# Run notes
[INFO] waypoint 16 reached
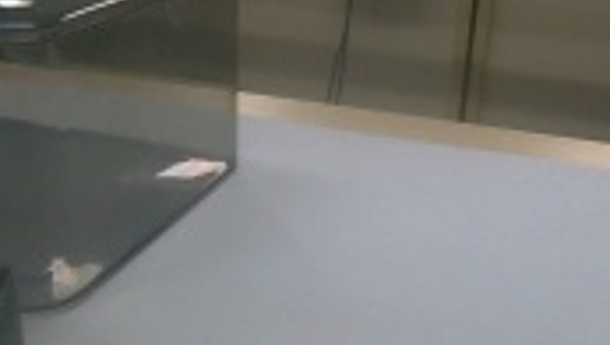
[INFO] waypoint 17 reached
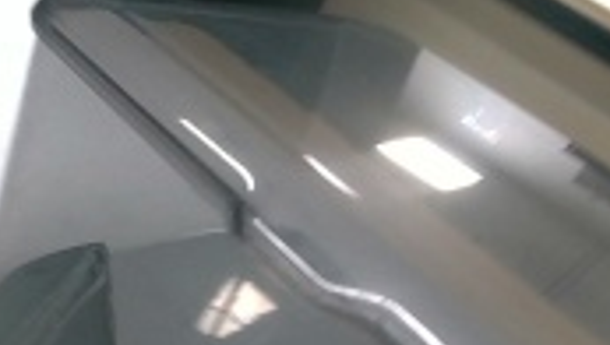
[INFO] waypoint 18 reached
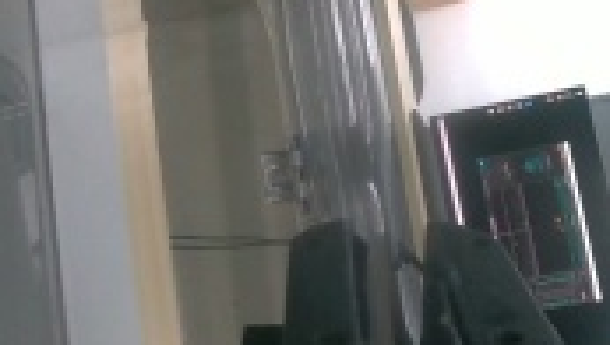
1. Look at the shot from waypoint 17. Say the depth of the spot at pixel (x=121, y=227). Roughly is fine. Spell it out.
nineteen centimetres
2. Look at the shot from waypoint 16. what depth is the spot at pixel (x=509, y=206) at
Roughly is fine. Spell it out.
thirty-six centimetres
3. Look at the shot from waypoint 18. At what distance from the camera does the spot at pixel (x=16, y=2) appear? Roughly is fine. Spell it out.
thirty-two centimetres
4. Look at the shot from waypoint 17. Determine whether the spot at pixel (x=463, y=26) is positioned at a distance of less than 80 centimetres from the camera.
nope
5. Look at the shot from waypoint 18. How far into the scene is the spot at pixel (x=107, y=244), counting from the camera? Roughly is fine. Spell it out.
thirty-four centimetres
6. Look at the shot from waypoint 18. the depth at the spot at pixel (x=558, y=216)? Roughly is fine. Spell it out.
one hundred sixty-nine centimetres
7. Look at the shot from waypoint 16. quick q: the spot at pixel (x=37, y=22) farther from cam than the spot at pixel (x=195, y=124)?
nope
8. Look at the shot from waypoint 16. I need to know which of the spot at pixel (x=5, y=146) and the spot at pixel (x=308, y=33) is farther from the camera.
the spot at pixel (x=308, y=33)
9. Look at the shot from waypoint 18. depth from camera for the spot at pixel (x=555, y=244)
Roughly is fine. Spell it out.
one hundred sixty-eight centimetres
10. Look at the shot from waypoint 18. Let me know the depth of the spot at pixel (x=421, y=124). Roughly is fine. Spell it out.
one hundred seventy-three centimetres
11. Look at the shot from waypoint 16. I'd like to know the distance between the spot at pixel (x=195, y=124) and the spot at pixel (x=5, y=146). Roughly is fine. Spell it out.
eleven centimetres
